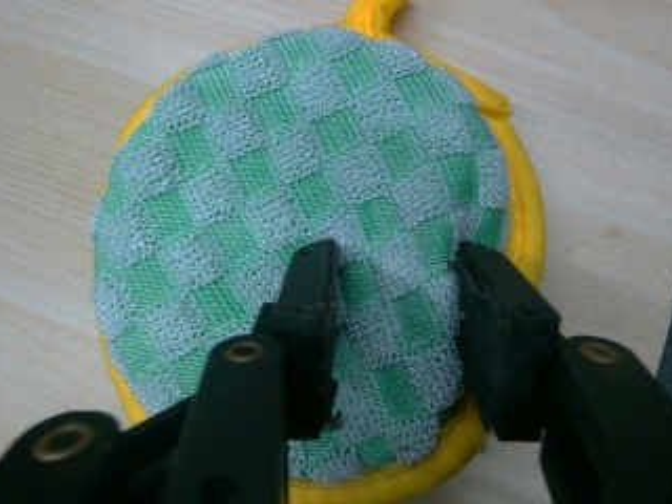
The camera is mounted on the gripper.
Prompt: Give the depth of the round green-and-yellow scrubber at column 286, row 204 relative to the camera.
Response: Roughly 4.1 inches

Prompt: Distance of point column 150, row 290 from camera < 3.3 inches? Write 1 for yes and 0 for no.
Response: 0

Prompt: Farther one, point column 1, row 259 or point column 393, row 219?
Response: Point column 1, row 259

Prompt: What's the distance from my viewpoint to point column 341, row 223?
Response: Roughly 4.0 inches

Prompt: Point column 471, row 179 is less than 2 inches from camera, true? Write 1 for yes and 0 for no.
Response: 0

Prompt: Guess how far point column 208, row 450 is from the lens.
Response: Roughly 2.0 inches

